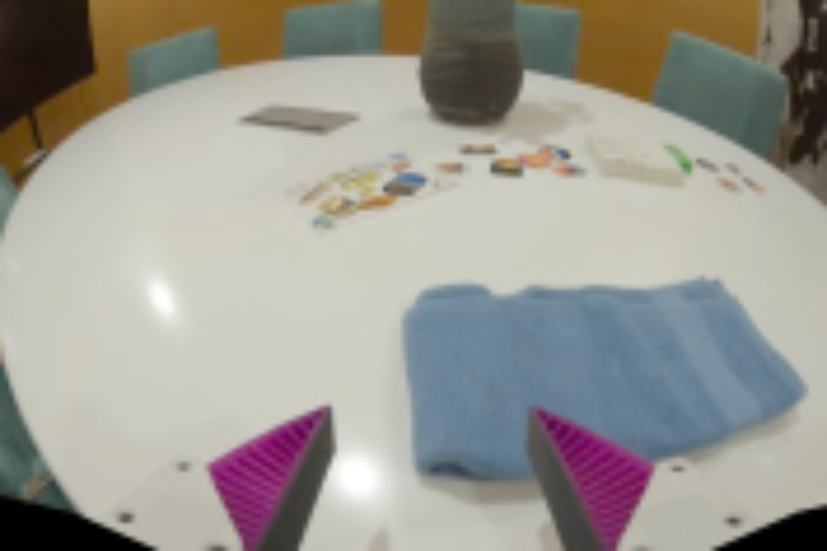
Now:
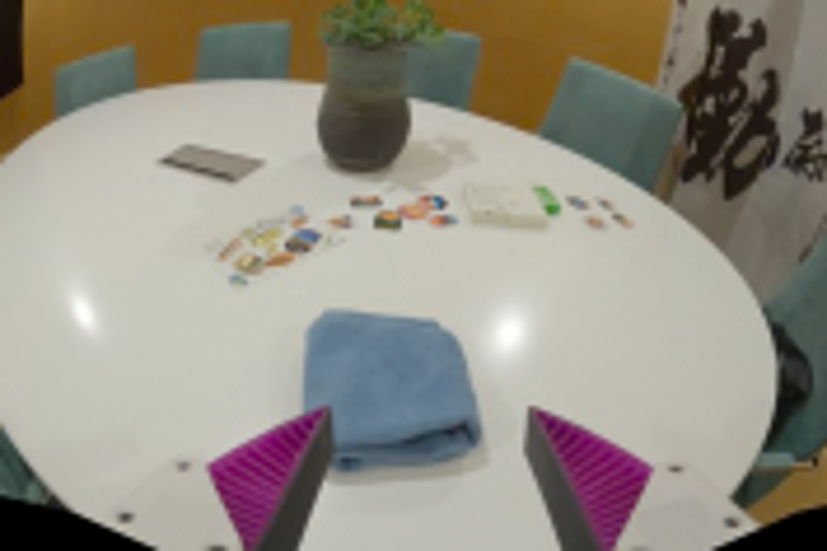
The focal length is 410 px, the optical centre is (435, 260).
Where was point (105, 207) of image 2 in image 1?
[175, 162]
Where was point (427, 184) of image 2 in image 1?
[545, 138]
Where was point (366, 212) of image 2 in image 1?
[480, 159]
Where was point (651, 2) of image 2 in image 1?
out of view
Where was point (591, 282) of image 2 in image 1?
[737, 243]
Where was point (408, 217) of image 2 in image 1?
[530, 165]
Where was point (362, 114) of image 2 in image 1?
[470, 55]
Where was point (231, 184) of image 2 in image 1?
[320, 136]
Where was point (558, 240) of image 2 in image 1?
[695, 198]
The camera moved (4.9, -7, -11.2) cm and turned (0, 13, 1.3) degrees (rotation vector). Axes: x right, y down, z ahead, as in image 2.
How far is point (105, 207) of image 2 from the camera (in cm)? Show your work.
Same point in image 1: (175, 162)
Lens distortion: too large to triangulate
Depth by eye ≈ 66.3 cm
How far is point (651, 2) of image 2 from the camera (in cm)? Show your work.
Same point in image 1: out of view, so can't triangulate
Depth by eye ≈ 190.0 cm
